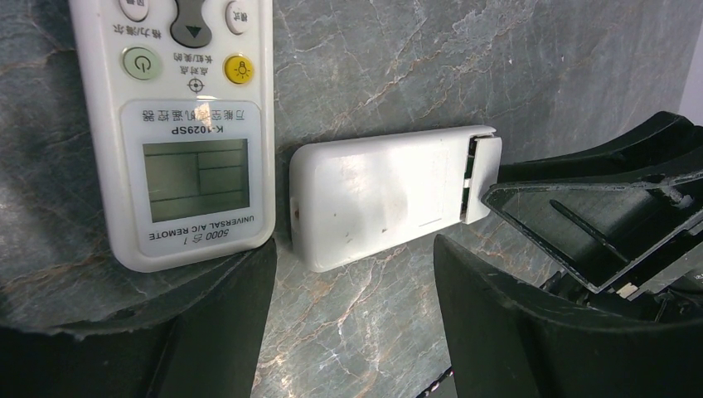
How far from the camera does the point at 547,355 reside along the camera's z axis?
0.060 m

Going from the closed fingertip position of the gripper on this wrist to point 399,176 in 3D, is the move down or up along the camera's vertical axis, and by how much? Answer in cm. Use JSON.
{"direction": "up", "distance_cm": 2.9}

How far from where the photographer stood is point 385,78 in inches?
6.59

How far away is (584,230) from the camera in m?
0.194

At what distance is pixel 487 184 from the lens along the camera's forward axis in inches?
8.33

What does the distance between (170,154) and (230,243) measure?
0.034 metres

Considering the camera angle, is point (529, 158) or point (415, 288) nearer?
point (415, 288)

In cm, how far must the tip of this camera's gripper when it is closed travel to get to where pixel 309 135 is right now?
4.9

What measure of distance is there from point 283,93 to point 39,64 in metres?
0.071

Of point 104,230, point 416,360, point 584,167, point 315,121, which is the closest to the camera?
point 104,230

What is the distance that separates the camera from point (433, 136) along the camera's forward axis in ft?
0.567

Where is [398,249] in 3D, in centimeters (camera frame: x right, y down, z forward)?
(2.4, 2.8, 20.6)

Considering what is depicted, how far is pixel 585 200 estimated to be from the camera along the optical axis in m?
0.188

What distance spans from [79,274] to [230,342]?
0.192 ft

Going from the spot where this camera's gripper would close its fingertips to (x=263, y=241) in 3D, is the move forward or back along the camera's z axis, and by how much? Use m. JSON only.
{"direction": "back", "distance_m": 0.023}

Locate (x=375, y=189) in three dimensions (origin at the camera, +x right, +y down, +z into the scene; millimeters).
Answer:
(8, -5, 156)

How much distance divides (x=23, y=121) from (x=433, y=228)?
0.165m

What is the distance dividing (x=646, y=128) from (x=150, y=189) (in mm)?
266

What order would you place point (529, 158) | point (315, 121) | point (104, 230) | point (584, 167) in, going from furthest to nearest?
1. point (529, 158)
2. point (584, 167)
3. point (315, 121)
4. point (104, 230)

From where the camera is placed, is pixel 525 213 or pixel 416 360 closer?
pixel 525 213

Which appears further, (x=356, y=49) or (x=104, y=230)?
(x=356, y=49)

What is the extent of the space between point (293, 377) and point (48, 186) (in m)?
0.136

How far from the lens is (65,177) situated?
0.104 m

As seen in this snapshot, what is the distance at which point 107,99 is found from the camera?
87mm

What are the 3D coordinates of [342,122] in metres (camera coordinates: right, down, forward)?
(-0.006, -0.034, 0.159)

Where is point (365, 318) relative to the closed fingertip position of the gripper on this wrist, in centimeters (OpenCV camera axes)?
(0.6, 4.9, 5.5)

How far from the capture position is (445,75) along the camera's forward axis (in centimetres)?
19.2
